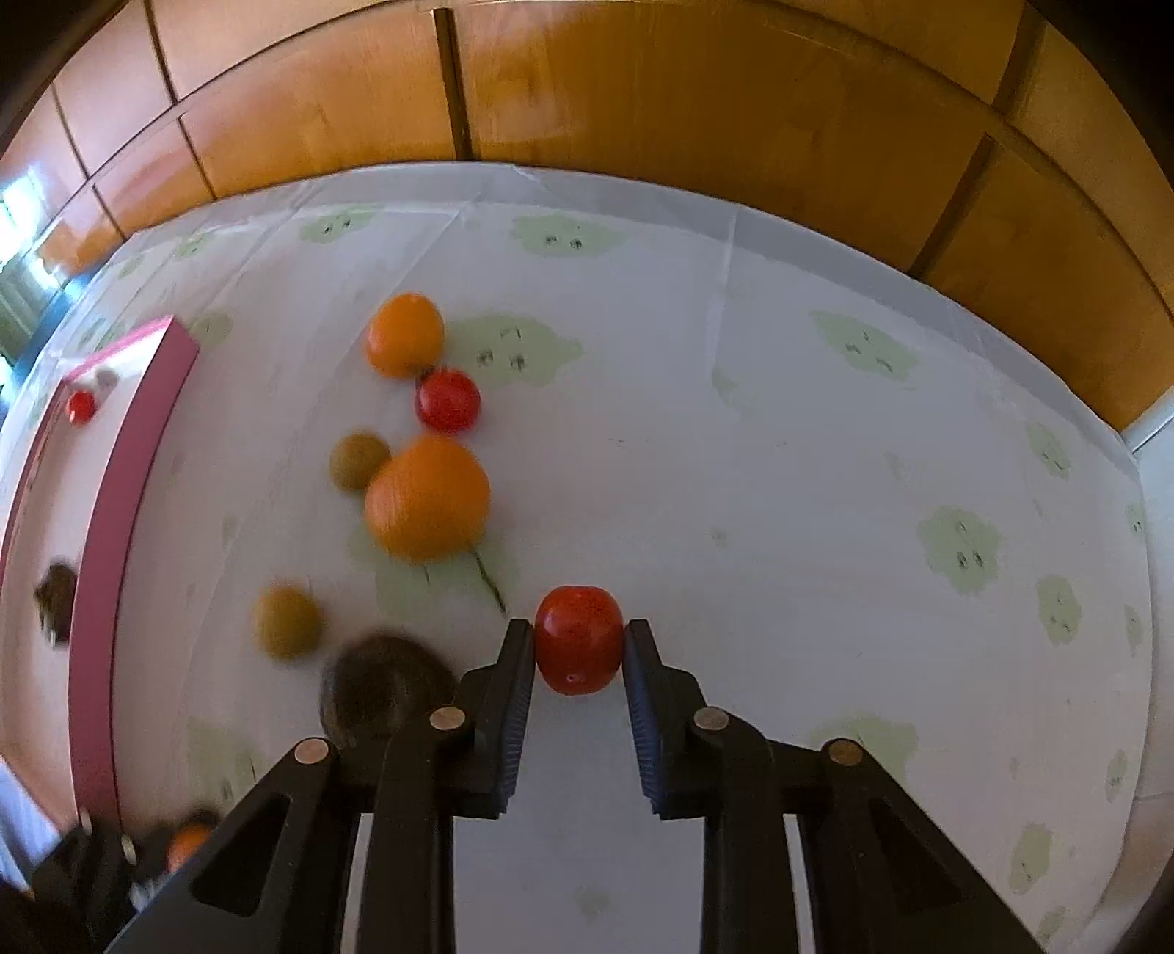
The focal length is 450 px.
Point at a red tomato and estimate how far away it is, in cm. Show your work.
Location: (577, 621)
Edges: (579, 586), (579, 694)
Size in the image = 694 − 586 = 108 px
True size ≈ 2.9 cm
Depth = focal length × true size / size in the image = 450 × 2.9 / 108 = 12.1 cm
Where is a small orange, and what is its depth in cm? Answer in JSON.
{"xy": [405, 332], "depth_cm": 15.9}
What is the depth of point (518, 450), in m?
0.17
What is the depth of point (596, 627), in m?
0.11
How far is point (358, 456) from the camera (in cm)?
14.6
